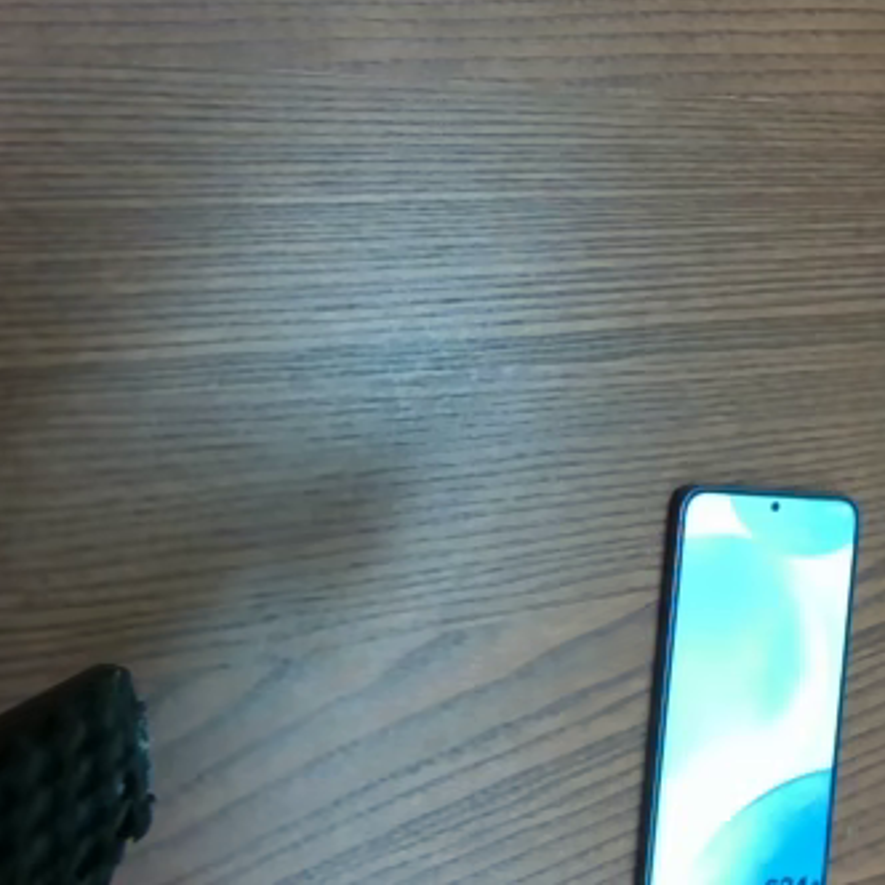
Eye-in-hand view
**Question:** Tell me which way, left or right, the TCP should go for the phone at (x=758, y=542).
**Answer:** Right, I think.

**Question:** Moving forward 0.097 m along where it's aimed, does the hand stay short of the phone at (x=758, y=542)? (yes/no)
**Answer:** yes

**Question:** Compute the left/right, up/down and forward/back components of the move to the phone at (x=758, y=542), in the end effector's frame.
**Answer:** Move the gripper 0.069 m to the right, 0.104 m down and 0.182 m forward.

